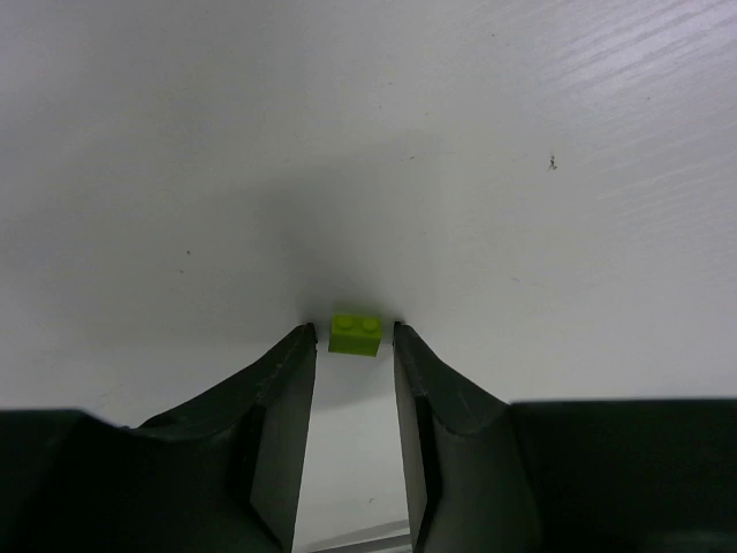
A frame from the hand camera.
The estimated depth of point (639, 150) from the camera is 10.8 centimetres.
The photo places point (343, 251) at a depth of 12.7 centimetres.
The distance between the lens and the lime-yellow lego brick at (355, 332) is 14.1 centimetres.
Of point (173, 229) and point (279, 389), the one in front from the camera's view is point (279, 389).
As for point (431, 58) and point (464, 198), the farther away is point (464, 198).
